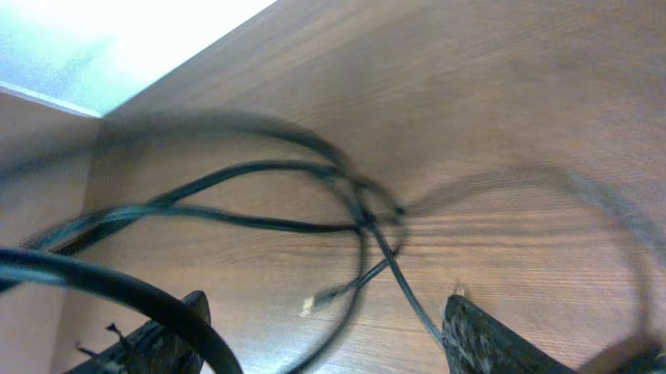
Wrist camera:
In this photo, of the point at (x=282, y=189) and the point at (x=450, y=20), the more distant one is the point at (x=282, y=189).
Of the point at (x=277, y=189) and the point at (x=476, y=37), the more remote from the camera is the point at (x=277, y=189).
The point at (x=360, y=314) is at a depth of 13 inches.
